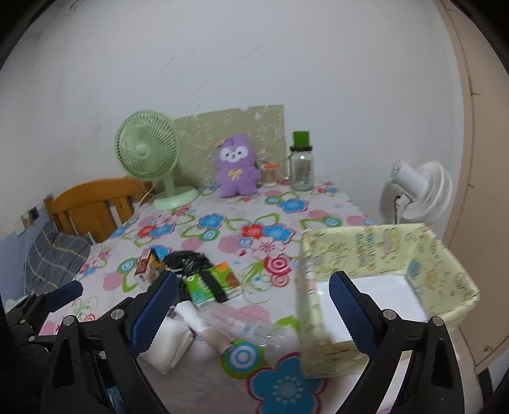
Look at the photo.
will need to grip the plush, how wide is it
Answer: 4.9 in.
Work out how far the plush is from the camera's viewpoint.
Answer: 23.5 in.
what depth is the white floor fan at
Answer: 20.8 in.
